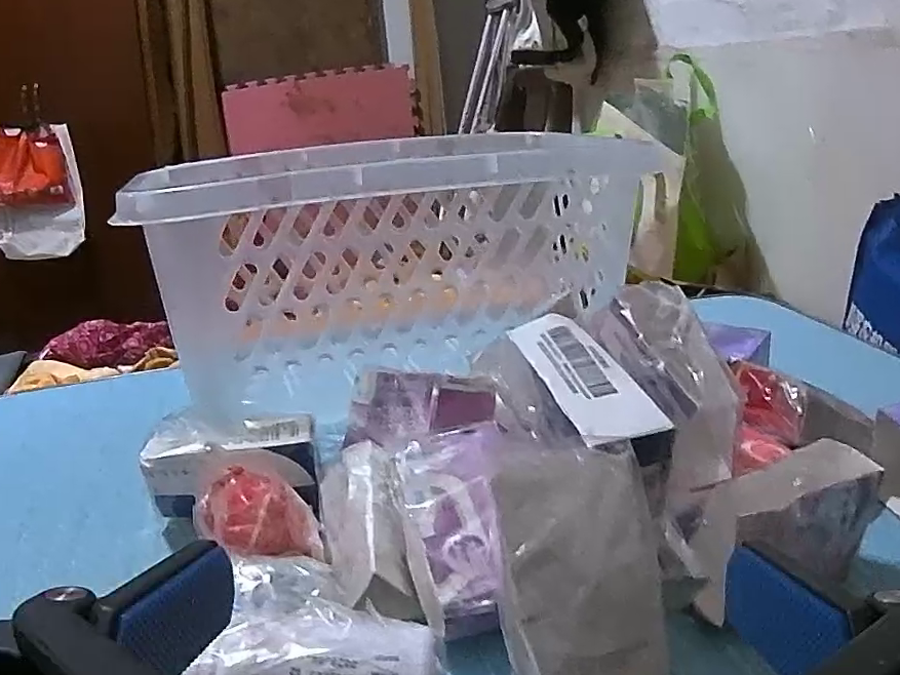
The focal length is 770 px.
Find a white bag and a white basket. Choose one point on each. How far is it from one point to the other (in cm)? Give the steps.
White bag: pixel (24, 231), depth ≈ 212.1 cm
White basket: pixel (303, 268), depth ≈ 34.7 cm
Offset in the image plane ≈ 143.7 cm
Depth offset = 212.1 − 34.7 = 177.4 cm
Total distance = √(offset in the image plane² + depth offset²) = √(143.7² + 177.4²) = 228.3 cm
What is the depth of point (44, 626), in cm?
8.2
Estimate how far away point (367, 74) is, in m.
2.749
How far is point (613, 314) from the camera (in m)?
0.263
